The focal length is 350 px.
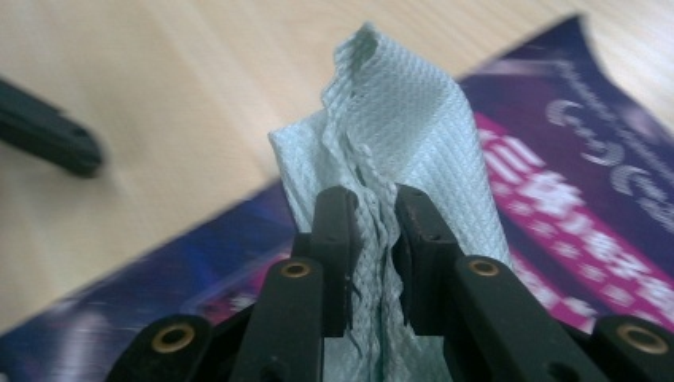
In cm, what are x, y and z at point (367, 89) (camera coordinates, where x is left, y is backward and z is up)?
(-1.0, -11.2, 3.3)

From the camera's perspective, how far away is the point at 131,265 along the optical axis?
0.113 meters

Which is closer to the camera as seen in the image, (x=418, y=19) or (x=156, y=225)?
(x=156, y=225)

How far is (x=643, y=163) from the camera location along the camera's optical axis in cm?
13.3

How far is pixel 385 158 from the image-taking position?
0.104 metres

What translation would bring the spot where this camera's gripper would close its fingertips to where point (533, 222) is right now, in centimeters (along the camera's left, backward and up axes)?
(-6.1, -1.0, -0.5)

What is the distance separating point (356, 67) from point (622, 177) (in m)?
0.111

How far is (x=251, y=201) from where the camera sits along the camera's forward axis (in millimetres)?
120

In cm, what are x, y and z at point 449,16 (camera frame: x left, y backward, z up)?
(-5.7, -17.5, 8.8)

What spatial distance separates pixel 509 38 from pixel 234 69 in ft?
0.439

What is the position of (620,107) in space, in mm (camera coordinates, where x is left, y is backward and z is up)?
(-119, -143, 35)

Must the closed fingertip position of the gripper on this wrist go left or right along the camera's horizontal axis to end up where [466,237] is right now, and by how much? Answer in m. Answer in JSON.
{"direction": "right", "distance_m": 0.027}

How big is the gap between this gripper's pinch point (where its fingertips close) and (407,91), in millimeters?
42

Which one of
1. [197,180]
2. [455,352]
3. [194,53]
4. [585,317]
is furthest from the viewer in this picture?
[194,53]

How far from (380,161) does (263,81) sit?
7.9 cm

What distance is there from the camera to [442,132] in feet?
0.355

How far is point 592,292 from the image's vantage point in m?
0.113

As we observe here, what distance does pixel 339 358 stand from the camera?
0.082 metres

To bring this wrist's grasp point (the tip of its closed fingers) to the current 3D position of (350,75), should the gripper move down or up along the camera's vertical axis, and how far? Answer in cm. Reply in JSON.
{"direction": "up", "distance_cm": 4.4}

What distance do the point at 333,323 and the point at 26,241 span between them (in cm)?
12.0

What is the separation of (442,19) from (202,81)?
121mm

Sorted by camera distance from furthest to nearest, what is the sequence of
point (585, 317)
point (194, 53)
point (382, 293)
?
point (194, 53), point (585, 317), point (382, 293)

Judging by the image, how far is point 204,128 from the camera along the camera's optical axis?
142 millimetres

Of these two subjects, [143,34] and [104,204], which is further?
[143,34]

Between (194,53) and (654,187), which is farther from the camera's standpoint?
(194,53)

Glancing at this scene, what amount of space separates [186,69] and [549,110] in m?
0.159

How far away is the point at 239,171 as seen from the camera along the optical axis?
135 millimetres
